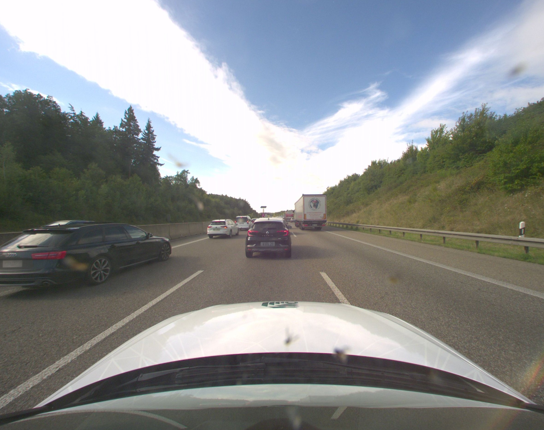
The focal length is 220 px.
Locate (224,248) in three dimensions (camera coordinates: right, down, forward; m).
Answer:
(-2.46, 1.71, 11.58)

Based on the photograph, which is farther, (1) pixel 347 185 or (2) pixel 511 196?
(1) pixel 347 185

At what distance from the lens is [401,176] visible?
42639mm

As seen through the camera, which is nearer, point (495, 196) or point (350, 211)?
point (495, 196)

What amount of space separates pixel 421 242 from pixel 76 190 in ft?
157

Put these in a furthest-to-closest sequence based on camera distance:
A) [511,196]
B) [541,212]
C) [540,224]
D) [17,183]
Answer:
[17,183] > [511,196] > [541,212] > [540,224]

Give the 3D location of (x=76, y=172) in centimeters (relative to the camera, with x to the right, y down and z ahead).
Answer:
(-4515, -959, 5277)

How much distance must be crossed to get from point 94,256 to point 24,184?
35.8 m

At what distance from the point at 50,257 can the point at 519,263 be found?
12.4 meters

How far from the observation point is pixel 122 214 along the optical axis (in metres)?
42.5

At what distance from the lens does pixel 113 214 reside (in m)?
39.6

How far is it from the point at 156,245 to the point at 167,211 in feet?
186

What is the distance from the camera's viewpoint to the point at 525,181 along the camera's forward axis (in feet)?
47.8

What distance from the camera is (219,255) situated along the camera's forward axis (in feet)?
30.7

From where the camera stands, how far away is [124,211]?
42580 mm

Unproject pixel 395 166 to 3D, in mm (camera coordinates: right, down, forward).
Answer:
(26269, -10108, 46606)

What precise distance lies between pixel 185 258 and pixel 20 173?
31.2 m

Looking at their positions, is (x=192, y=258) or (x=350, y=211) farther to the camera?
(x=350, y=211)

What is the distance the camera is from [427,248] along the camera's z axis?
10210 millimetres

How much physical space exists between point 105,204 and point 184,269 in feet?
147

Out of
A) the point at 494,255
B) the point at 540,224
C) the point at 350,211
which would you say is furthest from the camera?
the point at 350,211

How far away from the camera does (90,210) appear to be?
36.5 meters

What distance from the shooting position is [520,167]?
14.2m
